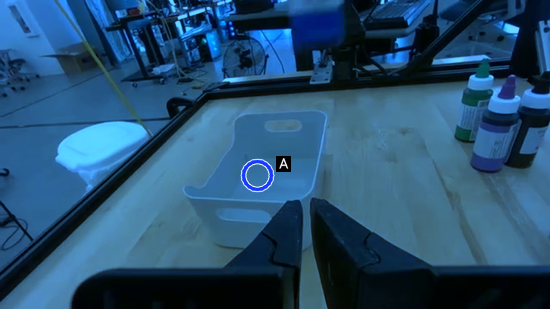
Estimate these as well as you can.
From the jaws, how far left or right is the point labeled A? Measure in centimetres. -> Left by 4 centimeters
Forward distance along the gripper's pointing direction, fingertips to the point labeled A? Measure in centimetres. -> About 31 centimeters
